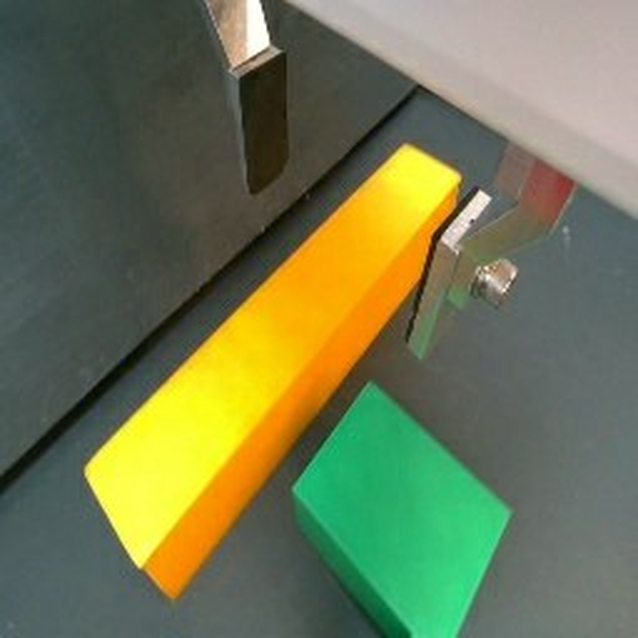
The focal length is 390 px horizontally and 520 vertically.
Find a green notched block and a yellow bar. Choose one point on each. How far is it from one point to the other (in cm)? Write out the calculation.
Green notched block: at (402, 524), depth ≈ 12.9 cm
Yellow bar: at (190, 462), depth ≈ 13.5 cm
Offset across the image ≈ 7.3 cm
Depth offset = 13.5 − 12.9 = 0.6 cm
Distance = √(offset across the image² + depth offset²) = √(7.3² + 0.6²) = 7.3 cm
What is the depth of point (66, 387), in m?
0.178
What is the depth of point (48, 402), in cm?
17.4
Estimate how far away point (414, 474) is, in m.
0.137
